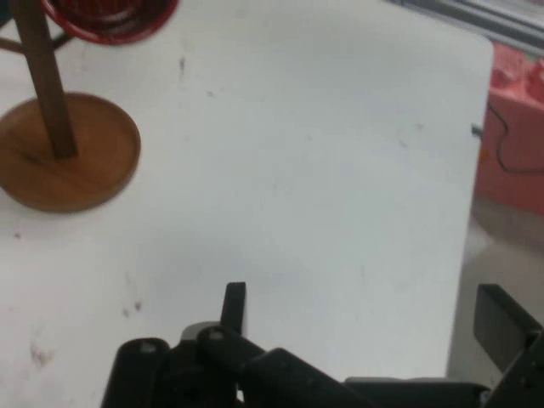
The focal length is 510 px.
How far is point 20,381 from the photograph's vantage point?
0.406 meters

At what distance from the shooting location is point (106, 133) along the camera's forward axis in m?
0.549

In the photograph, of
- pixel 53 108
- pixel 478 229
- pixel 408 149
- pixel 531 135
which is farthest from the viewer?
pixel 478 229

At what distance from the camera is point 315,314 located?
478 mm

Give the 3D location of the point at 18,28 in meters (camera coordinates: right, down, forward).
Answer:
(-0.191, -0.131, 0.389)

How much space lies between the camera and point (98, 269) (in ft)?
1.544

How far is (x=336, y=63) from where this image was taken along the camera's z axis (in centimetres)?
69.3

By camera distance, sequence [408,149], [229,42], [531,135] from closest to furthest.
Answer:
[408,149] < [229,42] < [531,135]

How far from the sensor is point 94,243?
1.592 feet

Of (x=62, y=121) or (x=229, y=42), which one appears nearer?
(x=62, y=121)

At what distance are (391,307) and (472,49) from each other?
45.2cm

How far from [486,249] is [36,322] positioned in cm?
111.3

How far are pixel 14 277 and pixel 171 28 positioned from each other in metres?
0.385

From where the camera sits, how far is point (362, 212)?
554 mm

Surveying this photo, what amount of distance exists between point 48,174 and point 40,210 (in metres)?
0.038

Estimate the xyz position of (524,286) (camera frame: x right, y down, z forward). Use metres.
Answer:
(0.601, 0.198, 1.241)

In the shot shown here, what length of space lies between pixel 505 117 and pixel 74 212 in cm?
99.6

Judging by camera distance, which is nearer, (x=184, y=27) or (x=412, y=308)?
(x=412, y=308)

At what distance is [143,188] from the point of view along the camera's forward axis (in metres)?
0.529

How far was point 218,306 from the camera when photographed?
46.8 centimetres

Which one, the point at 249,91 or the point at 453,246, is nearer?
the point at 453,246

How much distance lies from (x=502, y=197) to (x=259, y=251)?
104.7cm

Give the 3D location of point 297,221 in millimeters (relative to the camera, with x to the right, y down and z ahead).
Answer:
(26, 19, 535)
